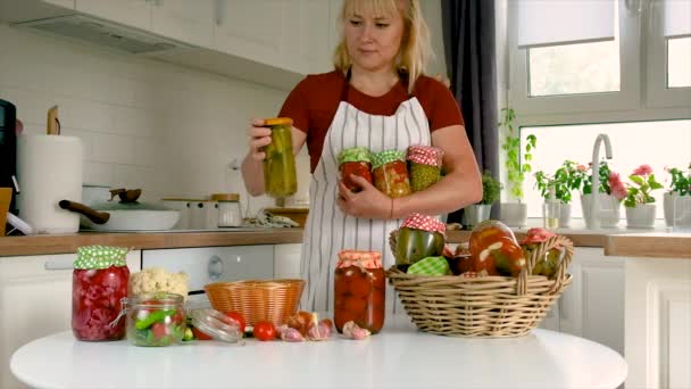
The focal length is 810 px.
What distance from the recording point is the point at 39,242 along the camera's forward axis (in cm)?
202

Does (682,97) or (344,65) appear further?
(682,97)

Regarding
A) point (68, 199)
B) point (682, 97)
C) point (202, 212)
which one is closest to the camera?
point (68, 199)

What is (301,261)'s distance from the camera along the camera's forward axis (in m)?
2.09

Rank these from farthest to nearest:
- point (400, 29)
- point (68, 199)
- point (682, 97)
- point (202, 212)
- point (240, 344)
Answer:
point (682, 97), point (202, 212), point (68, 199), point (400, 29), point (240, 344)

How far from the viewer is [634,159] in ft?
12.8

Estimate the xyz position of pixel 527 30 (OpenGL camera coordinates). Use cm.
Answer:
(93, 84, -415)

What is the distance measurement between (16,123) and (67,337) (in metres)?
1.29

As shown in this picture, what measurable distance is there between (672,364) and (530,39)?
2.85m

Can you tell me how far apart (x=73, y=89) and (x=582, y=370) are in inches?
90.4

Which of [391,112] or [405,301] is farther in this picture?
[391,112]

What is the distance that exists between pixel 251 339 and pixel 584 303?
7.05 ft

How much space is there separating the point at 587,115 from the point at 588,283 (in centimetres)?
120

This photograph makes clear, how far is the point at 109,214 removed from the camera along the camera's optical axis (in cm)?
241

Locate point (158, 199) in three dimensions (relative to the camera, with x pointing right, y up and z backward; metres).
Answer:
(-0.73, -0.02, -3.17)

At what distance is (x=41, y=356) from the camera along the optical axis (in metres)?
1.06

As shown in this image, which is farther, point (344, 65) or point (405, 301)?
point (344, 65)

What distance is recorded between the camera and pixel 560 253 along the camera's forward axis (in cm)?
124

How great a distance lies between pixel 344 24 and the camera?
1935 millimetres

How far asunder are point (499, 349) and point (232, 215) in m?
2.00

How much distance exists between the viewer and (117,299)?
46.7 inches

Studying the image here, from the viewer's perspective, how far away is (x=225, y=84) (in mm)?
3535

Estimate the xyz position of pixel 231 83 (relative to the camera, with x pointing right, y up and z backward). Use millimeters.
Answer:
(-502, 487, -3564)
